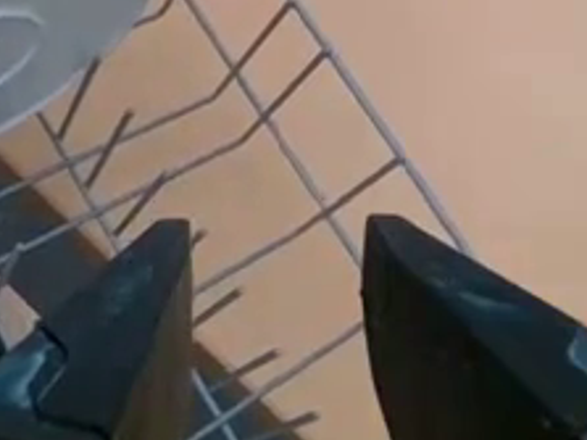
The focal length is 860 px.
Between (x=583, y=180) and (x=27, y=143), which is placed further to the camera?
(x=583, y=180)

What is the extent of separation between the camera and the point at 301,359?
0.526 metres

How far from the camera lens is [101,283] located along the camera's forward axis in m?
0.084

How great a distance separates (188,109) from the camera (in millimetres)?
547

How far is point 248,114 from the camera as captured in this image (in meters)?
0.570

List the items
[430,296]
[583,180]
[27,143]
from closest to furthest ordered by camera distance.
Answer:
[430,296]
[27,143]
[583,180]

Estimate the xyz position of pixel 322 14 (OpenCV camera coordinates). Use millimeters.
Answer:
(21, -152, 627)

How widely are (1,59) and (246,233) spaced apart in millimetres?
249

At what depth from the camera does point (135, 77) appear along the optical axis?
0.542 m

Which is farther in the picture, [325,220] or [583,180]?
[583,180]

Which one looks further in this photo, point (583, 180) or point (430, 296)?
point (583, 180)

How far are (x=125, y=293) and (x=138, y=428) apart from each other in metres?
0.017

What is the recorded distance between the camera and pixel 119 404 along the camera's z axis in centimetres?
6.3

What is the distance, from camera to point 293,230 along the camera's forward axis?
1.814 ft

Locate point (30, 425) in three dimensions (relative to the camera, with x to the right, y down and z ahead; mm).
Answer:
(-18, 14, 59)

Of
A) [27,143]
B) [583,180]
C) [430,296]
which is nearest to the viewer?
[430,296]

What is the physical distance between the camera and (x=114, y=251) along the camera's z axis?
50.1 cm

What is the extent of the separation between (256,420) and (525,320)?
0.437 m

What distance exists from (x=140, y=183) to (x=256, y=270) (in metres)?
0.089

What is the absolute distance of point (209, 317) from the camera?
505 mm

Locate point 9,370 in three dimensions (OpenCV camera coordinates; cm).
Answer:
(-2.3, 1.2, 6.7)

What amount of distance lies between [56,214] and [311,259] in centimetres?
16.3

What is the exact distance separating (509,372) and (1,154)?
1.515 ft
